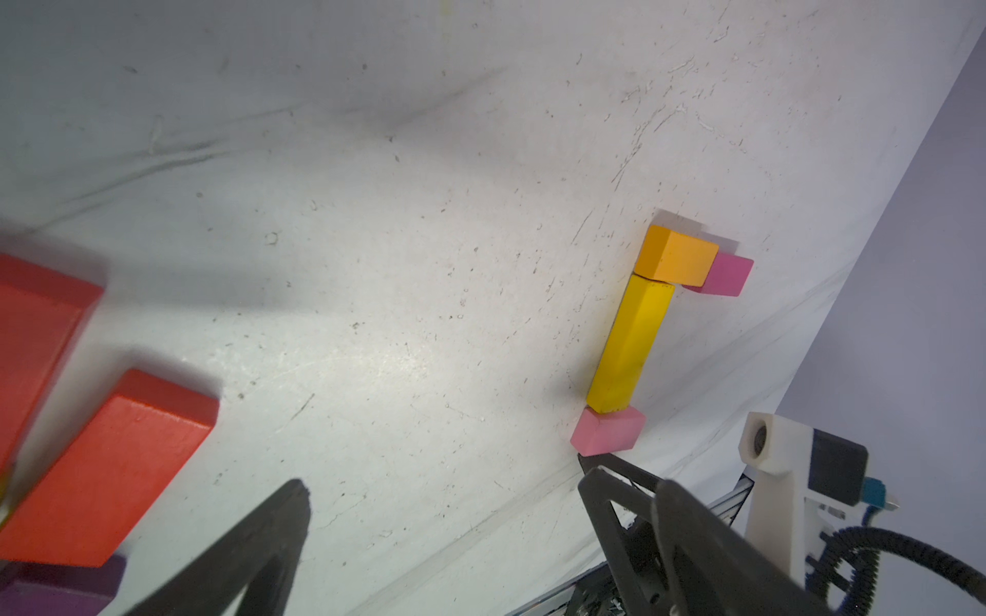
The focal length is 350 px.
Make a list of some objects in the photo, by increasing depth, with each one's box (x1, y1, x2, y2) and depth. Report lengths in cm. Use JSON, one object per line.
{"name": "red block", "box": [0, 370, 219, 567], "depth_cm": 10.7}
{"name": "yellow block", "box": [634, 225, 718, 286], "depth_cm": 20.8}
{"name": "yellow block", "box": [586, 275, 675, 414], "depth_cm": 21.7}
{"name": "pink block", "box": [682, 252, 754, 297], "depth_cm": 25.5}

